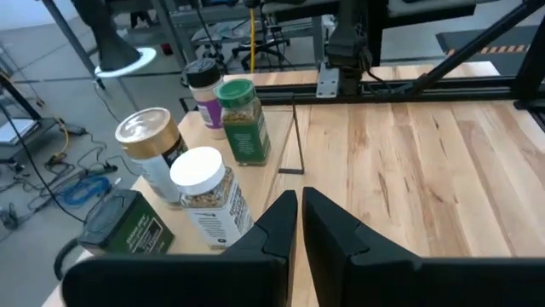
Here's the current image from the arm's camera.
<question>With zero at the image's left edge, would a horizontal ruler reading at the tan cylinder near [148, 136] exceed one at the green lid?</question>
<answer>no</answer>
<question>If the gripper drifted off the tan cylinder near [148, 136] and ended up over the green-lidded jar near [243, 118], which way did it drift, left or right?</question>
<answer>right</answer>
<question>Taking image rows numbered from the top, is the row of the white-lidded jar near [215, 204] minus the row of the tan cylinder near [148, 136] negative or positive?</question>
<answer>positive</answer>
